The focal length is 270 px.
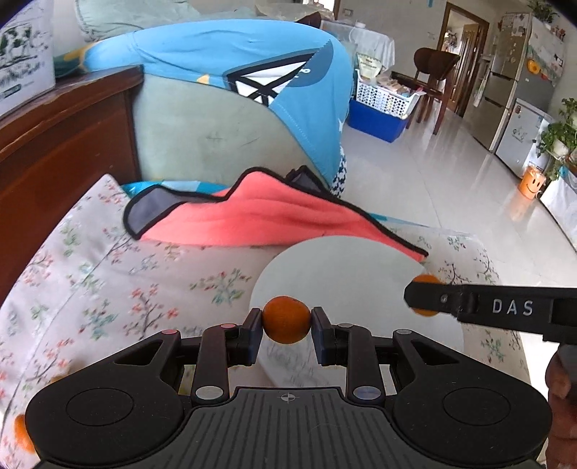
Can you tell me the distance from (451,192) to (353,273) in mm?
1288

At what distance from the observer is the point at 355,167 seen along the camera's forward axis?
1.23 metres

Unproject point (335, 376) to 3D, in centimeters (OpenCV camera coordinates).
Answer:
(3.6, 10.0, 19.4)

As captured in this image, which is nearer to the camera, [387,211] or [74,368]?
[74,368]

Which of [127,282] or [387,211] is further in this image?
[387,211]

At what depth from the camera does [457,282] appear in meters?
0.29

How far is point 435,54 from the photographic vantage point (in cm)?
168.3

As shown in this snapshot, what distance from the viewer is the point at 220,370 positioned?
0.236 ft

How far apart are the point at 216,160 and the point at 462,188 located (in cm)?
147.2

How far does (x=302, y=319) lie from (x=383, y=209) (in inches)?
37.34

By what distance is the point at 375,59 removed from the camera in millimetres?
1282

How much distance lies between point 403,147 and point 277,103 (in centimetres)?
157.0

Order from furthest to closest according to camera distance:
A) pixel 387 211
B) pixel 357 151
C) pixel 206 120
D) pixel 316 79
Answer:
pixel 357 151
pixel 387 211
pixel 206 120
pixel 316 79

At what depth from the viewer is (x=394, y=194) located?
109.3 centimetres

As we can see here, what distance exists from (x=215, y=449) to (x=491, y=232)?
1.42 m

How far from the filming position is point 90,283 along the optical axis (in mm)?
229

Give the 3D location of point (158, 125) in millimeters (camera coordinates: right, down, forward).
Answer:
(-199, -188, 344)

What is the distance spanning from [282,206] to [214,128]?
0.519 ft

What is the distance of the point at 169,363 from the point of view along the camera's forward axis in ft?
0.25

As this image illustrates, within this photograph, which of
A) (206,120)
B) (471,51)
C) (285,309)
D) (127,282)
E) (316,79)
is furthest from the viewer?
(471,51)

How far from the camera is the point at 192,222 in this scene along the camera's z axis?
0.28 metres

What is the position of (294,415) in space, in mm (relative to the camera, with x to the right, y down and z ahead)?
(1, 38, 53)

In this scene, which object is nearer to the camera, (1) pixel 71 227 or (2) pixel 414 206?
(1) pixel 71 227
